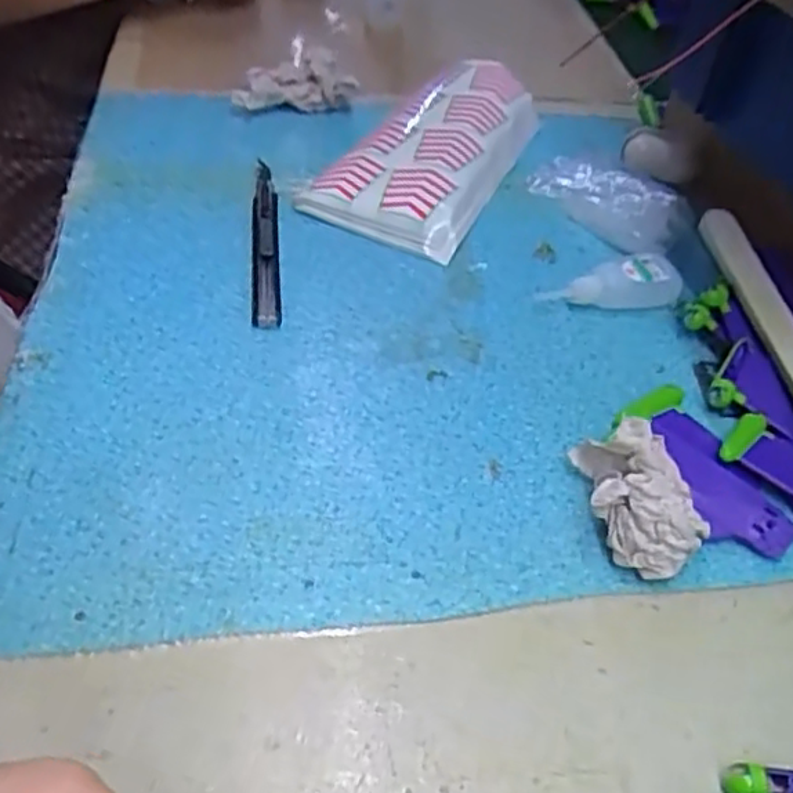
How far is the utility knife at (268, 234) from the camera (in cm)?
48.1
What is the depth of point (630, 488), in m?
0.33
